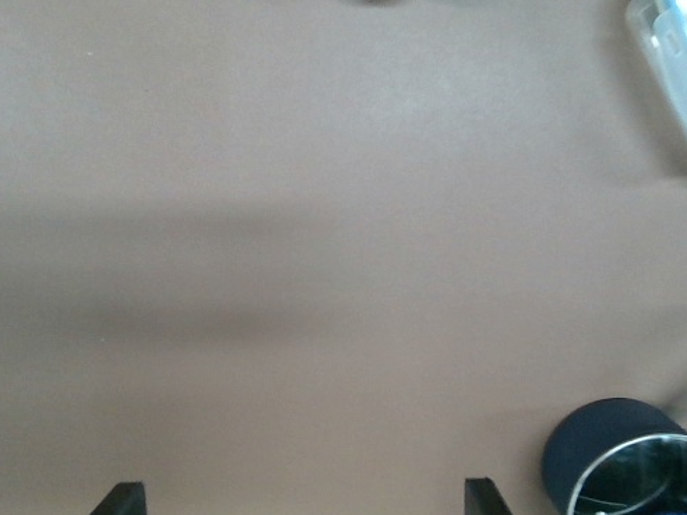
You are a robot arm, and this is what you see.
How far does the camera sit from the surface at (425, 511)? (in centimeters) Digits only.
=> 60.5
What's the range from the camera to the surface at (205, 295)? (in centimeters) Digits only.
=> 54.6
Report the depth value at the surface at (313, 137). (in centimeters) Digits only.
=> 51.6
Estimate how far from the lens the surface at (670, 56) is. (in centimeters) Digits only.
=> 47.5
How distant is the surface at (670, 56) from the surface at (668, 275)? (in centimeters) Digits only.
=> 21.2
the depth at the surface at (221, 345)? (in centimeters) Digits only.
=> 55.8
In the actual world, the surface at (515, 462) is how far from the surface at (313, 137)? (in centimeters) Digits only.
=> 41.7
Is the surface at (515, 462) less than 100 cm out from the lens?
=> yep
